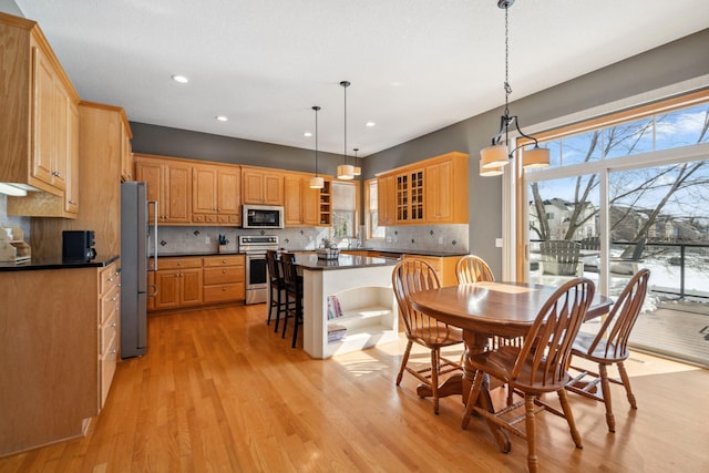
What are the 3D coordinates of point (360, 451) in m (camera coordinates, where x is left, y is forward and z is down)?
(-0.03, 1.76, 1.18)

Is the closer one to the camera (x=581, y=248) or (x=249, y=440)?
(x=249, y=440)

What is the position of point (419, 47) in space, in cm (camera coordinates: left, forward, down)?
(-59, 290, -171)

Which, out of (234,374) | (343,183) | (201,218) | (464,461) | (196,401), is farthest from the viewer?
(343,183)

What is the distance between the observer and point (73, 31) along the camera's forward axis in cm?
268

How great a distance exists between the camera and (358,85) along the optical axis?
3699 mm

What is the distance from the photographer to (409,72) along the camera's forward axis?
11.1ft

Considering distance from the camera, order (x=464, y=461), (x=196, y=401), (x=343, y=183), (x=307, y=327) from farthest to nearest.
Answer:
1. (x=343, y=183)
2. (x=307, y=327)
3. (x=196, y=401)
4. (x=464, y=461)

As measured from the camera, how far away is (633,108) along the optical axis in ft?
10.1

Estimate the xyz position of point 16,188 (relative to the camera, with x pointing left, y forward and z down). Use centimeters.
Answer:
(228, 215, -32)

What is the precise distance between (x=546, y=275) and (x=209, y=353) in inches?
154

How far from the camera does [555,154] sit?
381 centimetres

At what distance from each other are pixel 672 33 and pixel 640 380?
290 cm

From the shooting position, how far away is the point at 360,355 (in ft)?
10.3

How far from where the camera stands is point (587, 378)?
263 centimetres

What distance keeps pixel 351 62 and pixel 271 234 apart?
3.69 m

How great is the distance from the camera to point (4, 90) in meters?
1.78

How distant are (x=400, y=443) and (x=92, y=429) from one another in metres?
1.87

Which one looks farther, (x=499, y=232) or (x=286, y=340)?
(x=499, y=232)

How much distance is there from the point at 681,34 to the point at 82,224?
5429 millimetres

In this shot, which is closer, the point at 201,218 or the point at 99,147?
the point at 99,147

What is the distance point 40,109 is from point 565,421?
3.83m

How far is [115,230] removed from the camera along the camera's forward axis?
9.72 feet
